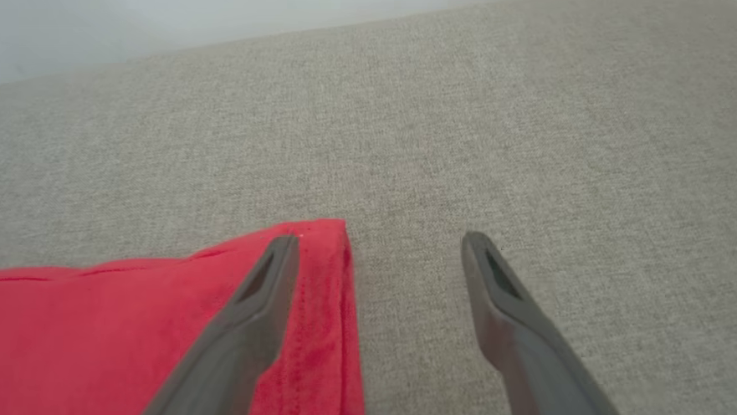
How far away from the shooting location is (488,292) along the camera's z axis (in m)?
0.086

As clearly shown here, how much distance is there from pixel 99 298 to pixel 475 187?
0.142 metres

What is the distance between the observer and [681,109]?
0.178 metres

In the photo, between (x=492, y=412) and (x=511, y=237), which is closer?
(x=492, y=412)

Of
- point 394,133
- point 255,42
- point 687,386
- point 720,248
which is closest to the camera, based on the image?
point 687,386

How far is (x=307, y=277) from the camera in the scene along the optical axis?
140 millimetres

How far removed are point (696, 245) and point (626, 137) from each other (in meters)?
0.055

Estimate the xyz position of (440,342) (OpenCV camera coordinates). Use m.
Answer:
(0.022, 0.042, 0.124)

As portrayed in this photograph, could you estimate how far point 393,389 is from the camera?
0.385 feet

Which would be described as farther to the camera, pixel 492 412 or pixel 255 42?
pixel 255 42

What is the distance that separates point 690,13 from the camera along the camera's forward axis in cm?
23.1

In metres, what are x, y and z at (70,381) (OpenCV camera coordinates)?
(-0.093, 0.054, 0.128)

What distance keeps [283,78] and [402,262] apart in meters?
0.133

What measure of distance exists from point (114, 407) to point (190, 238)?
6.2 cm

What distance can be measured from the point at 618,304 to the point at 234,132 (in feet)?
0.570

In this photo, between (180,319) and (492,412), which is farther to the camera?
(180,319)

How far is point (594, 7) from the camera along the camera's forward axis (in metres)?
0.243

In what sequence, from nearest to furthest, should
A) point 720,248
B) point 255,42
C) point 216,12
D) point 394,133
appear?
point 720,248, point 394,133, point 255,42, point 216,12

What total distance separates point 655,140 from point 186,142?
209mm

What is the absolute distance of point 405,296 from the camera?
0.135m

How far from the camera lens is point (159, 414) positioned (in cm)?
6.2

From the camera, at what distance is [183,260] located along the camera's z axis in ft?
0.496

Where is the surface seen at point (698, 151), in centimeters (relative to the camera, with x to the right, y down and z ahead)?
(13.8, -2.4, 16.1)
